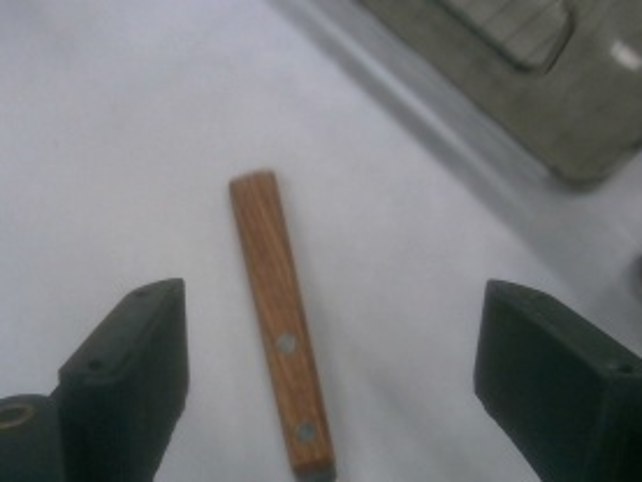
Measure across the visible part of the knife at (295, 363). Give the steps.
Real size ≈ 1.4 cm
Opposite edges: (270, 369), (313, 360)
Size in the image = √((313 − 270)² + (369 − 360)²) = 44 px
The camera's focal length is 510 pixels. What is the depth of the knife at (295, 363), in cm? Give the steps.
Distance from the camera = focal length × real size / size in the image = 510 × 1.4 / 44 = 16.2 cm
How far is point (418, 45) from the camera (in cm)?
18.1
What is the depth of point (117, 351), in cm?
7.4
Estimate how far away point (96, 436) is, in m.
0.07
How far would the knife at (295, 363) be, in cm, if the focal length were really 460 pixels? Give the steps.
Distance from the camera = focal length × real size / size in the image = 460 × 1.4 / 44 = 14.6 cm
